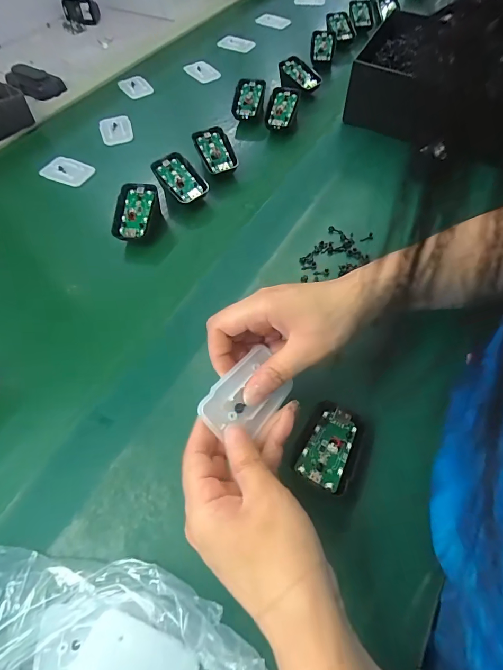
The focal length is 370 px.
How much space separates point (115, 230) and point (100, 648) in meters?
0.358

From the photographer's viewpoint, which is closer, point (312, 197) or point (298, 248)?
point (298, 248)

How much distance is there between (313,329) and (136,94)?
1.889 feet

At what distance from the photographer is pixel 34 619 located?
0.253 m

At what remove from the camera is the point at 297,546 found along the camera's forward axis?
18.6 centimetres

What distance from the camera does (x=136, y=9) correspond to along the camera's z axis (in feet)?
2.403

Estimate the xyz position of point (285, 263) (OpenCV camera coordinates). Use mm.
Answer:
(39, -80, 404)

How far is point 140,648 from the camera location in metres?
0.254

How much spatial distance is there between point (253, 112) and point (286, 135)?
0.203ft

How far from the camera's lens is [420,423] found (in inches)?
12.38

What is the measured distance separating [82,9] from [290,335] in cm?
90.0

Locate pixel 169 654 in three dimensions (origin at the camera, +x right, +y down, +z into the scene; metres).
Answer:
(-0.049, 0.196, 0.253)

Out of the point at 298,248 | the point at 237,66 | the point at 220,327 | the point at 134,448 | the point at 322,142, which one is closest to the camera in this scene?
the point at 220,327

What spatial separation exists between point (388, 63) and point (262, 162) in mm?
218

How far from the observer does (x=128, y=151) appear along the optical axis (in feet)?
1.782

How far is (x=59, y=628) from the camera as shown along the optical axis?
0.258 meters

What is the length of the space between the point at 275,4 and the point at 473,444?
985 mm

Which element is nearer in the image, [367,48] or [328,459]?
[328,459]

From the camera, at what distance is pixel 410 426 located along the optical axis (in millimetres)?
316

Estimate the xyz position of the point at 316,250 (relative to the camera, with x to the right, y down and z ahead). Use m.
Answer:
(0.075, -0.096, 0.407)

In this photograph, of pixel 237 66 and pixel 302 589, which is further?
pixel 237 66

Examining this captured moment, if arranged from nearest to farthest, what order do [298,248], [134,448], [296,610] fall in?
[296,610], [134,448], [298,248]

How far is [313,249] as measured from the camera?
410 millimetres
